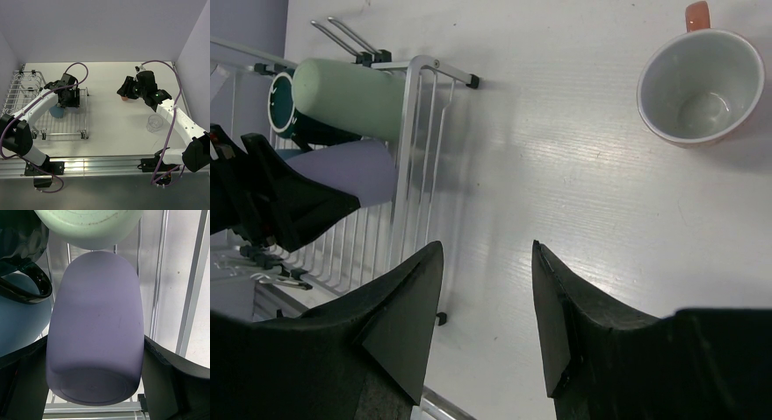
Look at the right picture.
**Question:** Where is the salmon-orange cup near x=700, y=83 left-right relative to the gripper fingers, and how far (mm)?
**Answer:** Probably 155 millimetres right.

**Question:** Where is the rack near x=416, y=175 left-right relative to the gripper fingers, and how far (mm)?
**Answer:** Probably 105 millimetres left.

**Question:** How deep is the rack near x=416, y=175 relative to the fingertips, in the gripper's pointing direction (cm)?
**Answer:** 25 centimetres or so.

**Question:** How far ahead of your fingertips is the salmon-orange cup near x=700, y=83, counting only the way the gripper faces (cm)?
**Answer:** Something like 16 centimetres.

